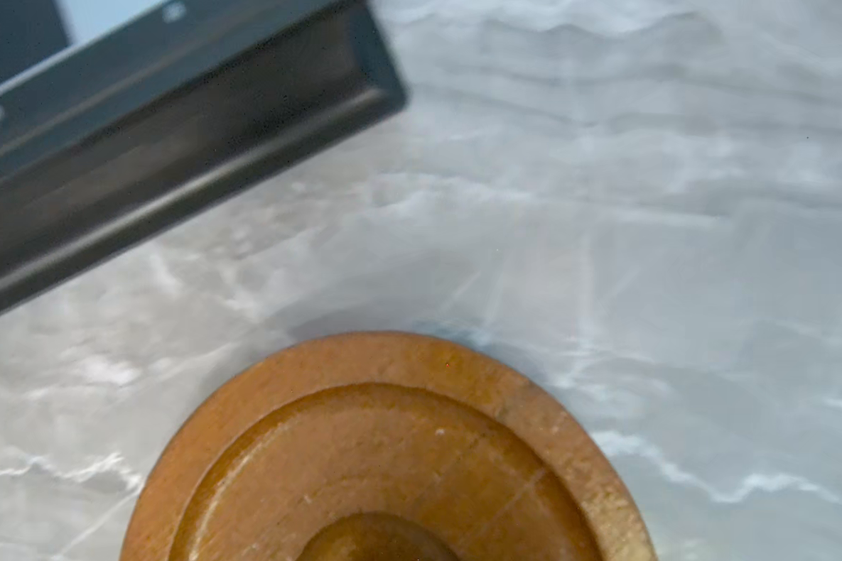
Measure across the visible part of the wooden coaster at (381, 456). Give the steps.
Actual size ~ 10.4 cm
Edge pixels: (123, 546), (651, 546)
Size in pixels = 651 - 123 = 528 px
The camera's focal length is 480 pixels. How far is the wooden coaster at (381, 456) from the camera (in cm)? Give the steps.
Depth = focal length * actual size / size in pixels = 480 * 10.4 / 528 = 9.5 cm
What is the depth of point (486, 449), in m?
0.09
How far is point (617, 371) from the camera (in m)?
0.10
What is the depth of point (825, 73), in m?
0.10
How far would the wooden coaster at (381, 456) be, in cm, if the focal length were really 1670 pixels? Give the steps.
Depth = focal length * actual size / size in pixels = 1670 * 10.4 / 528 = 32.9 cm
